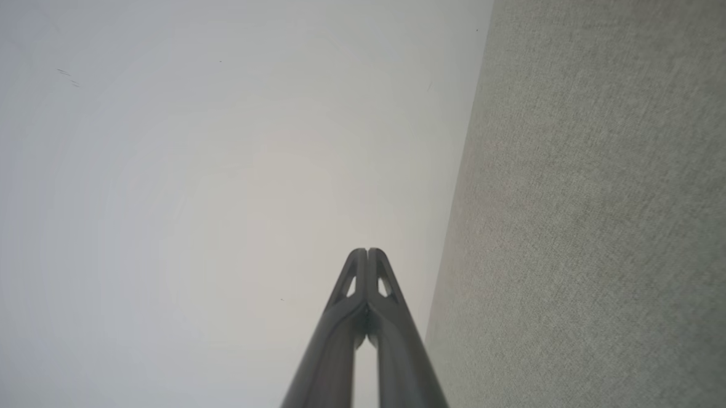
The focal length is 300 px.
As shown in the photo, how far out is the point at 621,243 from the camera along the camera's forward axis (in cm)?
14.0

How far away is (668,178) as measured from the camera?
0.391 ft

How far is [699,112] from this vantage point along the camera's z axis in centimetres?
10.7

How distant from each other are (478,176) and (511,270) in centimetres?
10.3

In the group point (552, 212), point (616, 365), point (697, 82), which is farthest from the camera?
point (552, 212)

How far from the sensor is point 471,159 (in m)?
0.324

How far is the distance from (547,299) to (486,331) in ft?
0.322

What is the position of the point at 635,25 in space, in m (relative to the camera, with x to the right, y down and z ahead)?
(0.124, -0.081, 0.132)

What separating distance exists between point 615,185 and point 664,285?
0.048m

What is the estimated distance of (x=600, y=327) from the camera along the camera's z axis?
0.493ft

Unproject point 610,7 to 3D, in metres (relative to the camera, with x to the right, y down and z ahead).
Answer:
(0.123, -0.098, 0.146)

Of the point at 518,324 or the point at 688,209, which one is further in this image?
the point at 518,324

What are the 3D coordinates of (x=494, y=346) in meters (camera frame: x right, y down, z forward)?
(0.111, 0.121, 0.256)

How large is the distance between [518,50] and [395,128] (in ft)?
0.935

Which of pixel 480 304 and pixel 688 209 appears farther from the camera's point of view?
pixel 480 304

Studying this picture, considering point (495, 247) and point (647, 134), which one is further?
point (495, 247)

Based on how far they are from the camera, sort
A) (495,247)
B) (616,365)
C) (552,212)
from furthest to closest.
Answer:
1. (495,247)
2. (552,212)
3. (616,365)

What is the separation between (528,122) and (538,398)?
7.41 inches

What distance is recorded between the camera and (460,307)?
0.339 metres

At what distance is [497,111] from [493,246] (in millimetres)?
118

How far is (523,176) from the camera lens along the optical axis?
0.220 metres

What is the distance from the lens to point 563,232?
0.178 metres

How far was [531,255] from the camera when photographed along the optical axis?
0.208 metres
